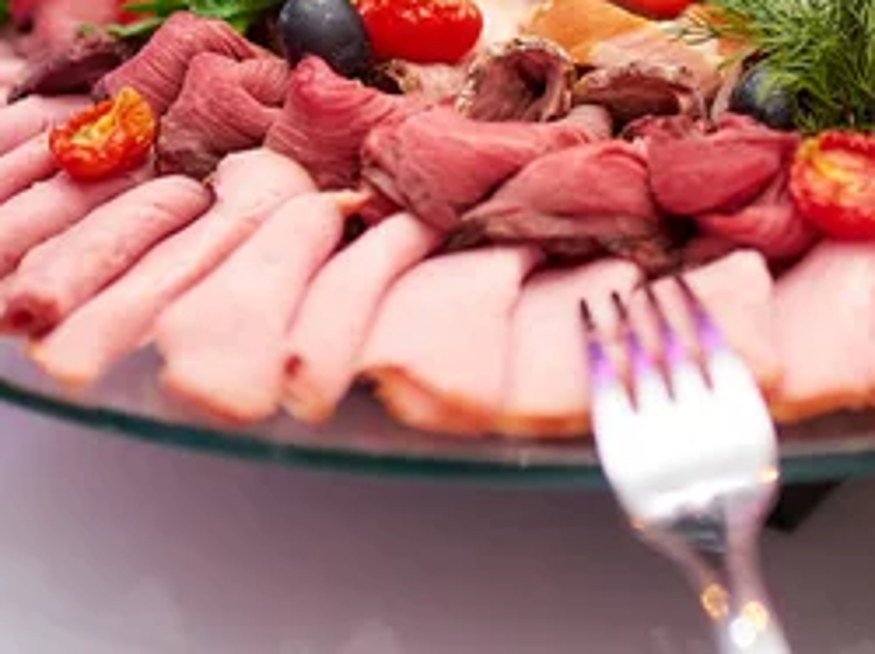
The real-world distance between the dark meat slice at column 579, row 208 and the sliced meat platter at column 659, row 99 is approximately 5.8 cm.
From where the picture was taken, point column 404, row 162 is about 73.0 cm away.
Along the camera's viewing axis, the dark meat slice at column 579, row 208 is 71.6 cm out.
The scene depth at the dill sprig at column 862, row 33 is 76.9 cm.
